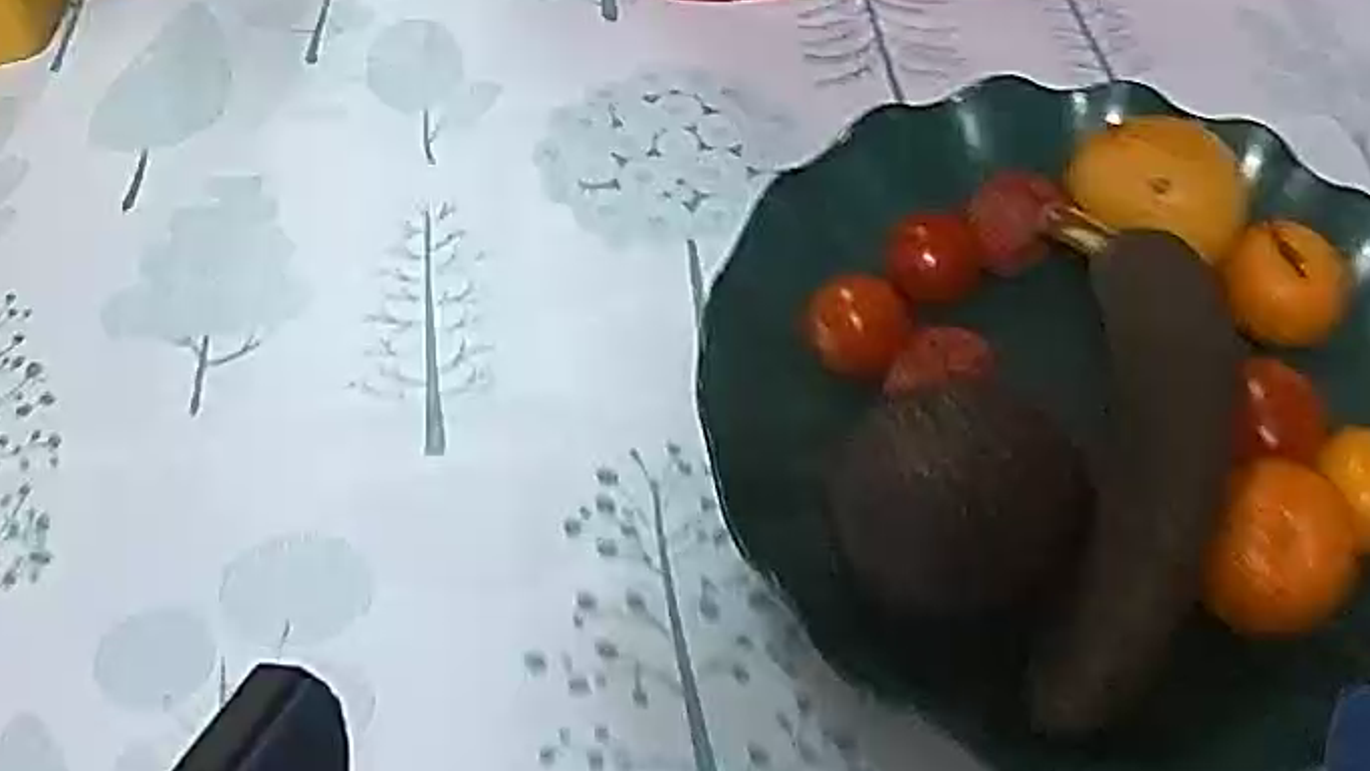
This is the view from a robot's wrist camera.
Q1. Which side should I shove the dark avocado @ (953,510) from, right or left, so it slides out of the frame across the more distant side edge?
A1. right

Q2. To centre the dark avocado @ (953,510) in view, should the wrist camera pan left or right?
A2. right

